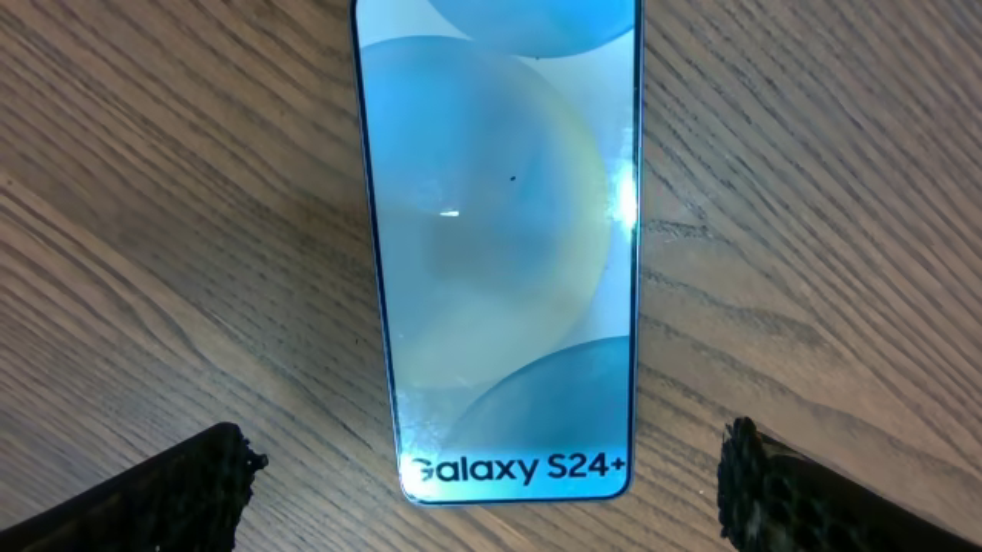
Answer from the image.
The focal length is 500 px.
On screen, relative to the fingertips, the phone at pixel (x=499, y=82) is higher.
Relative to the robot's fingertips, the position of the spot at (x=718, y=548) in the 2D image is lower.
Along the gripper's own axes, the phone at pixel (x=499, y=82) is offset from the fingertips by 0.3 cm to the right, 6.1 cm up and 6.9 cm forward.
